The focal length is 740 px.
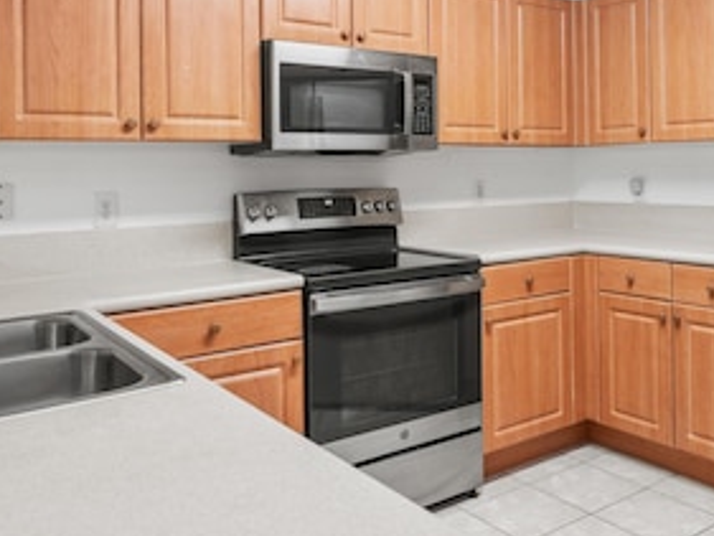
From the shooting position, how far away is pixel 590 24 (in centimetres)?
337

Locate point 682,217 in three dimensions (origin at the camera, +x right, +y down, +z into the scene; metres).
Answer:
(1.53, -0.24, 3.28)

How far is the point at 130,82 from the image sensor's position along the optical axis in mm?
2395

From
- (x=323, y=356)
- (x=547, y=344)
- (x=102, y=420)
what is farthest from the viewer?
(x=547, y=344)

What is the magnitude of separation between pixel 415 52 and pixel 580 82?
100 centimetres

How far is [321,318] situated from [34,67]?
1.14m

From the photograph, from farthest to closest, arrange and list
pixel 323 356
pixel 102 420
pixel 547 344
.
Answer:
pixel 547 344 → pixel 323 356 → pixel 102 420

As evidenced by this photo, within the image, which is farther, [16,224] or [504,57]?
[504,57]

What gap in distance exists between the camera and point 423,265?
2684mm

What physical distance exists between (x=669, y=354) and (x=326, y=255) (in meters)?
1.40

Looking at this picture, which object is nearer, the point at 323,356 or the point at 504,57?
the point at 323,356

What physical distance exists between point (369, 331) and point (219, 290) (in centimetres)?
54

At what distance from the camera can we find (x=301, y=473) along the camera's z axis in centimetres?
93

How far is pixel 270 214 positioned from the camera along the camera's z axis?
2915 mm

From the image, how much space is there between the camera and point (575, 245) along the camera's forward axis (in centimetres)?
317

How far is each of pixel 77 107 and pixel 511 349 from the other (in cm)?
181

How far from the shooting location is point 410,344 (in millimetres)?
2667

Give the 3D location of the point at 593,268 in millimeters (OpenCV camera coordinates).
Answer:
(1032, -3, 3117)

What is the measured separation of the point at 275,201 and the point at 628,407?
167 centimetres

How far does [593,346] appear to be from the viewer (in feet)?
10.4

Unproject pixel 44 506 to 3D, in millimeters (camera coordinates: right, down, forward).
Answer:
(-329, 249, 901)

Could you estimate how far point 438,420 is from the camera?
277cm

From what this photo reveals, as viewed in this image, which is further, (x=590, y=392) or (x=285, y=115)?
(x=590, y=392)
